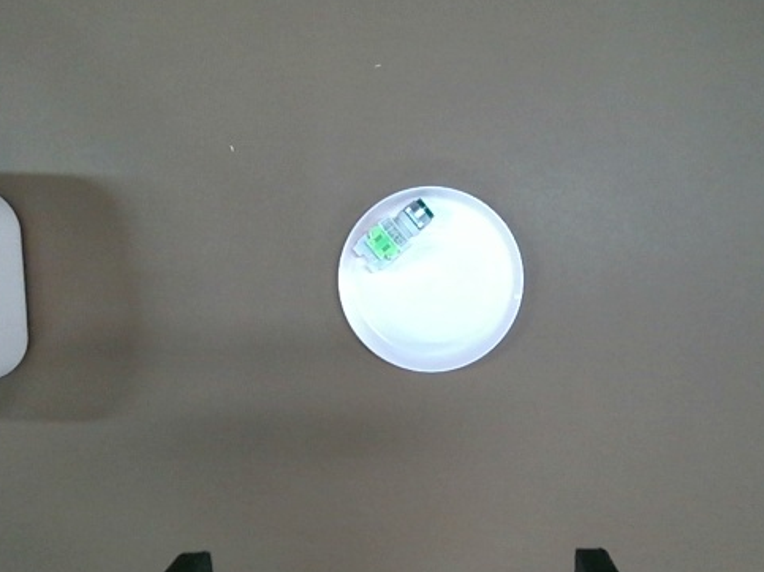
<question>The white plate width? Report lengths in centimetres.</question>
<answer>18.7 cm.</answer>
